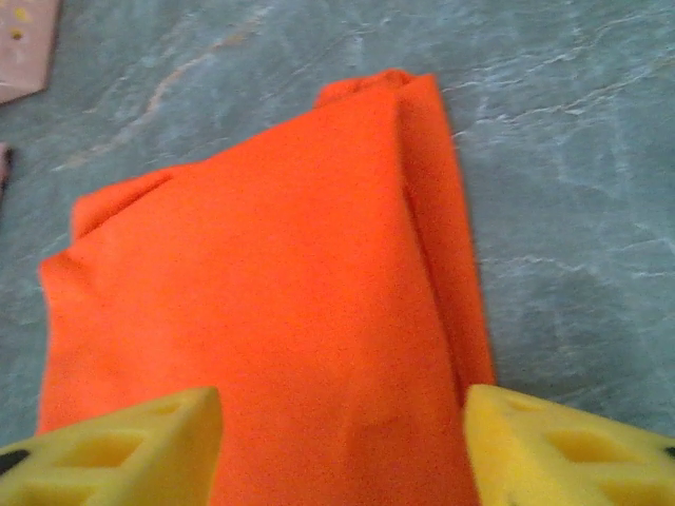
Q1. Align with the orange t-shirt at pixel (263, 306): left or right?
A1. left

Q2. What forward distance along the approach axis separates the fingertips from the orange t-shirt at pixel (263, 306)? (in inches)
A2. approx. 2.0 in

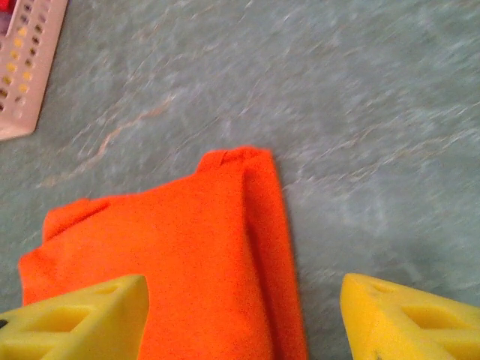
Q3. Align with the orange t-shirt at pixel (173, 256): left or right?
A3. left

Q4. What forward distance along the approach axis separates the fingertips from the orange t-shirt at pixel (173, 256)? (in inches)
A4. approx. 2.1 in

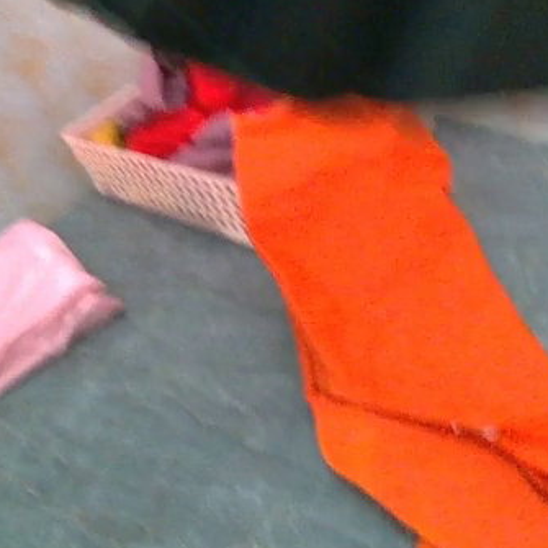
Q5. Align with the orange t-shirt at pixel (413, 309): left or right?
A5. right

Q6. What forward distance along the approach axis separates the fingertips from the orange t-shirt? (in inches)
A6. approx. 11.8 in

